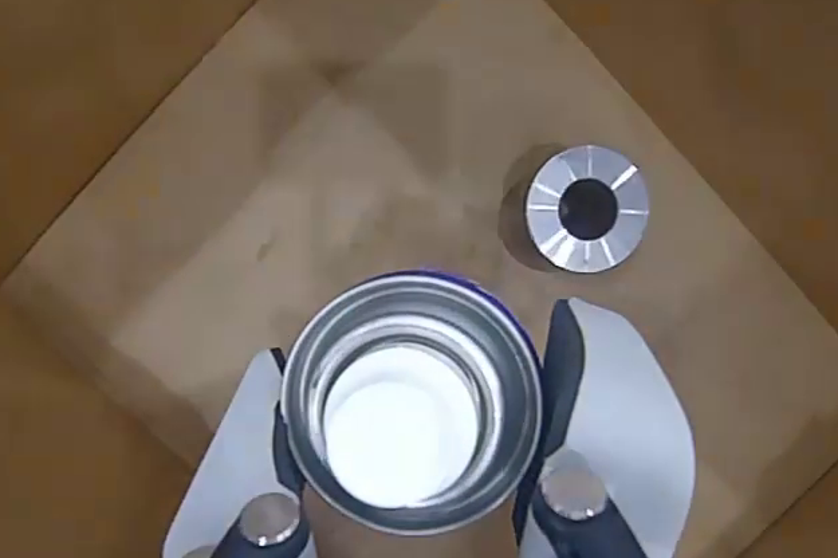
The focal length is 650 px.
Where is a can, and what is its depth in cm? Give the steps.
Location: (409, 386)
Opposite edges: (282, 403), (541, 403)
Apparent size = 541 − 282 = 259 px
True size ≈ 4.1 cm
Depth = focal length × true size / apparent size = 650 × 4.1 / 259 = 10.3 cm
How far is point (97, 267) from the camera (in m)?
0.24
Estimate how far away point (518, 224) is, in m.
0.22
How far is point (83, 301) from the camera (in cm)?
24.6
